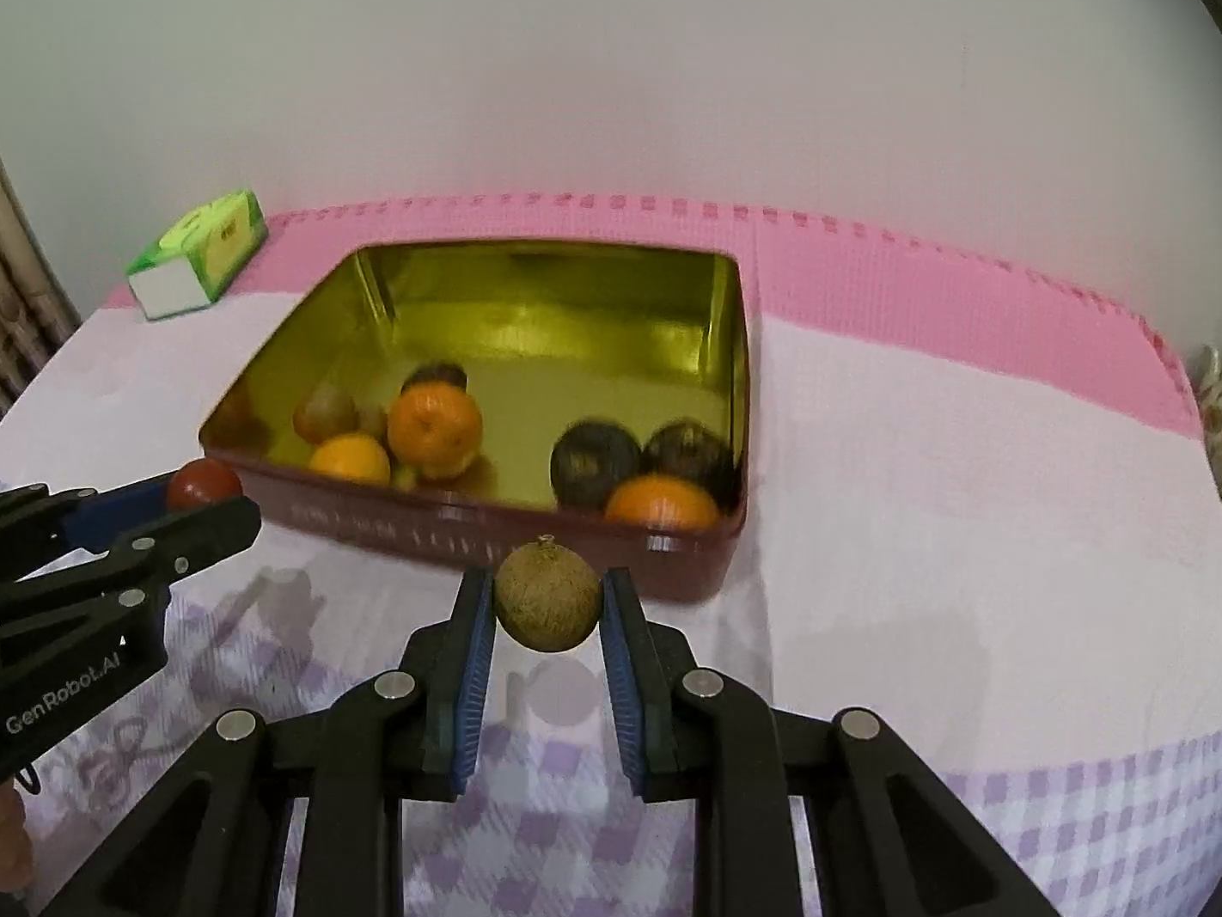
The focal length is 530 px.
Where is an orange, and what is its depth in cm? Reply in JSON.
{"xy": [436, 420], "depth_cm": 21.8}
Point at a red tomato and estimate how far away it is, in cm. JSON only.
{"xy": [202, 482], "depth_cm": 14.7}
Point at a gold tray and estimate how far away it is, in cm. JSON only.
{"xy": [559, 331], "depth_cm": 30.3}
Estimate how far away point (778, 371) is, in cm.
26.1
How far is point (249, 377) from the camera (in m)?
0.24
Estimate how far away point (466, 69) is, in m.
0.36
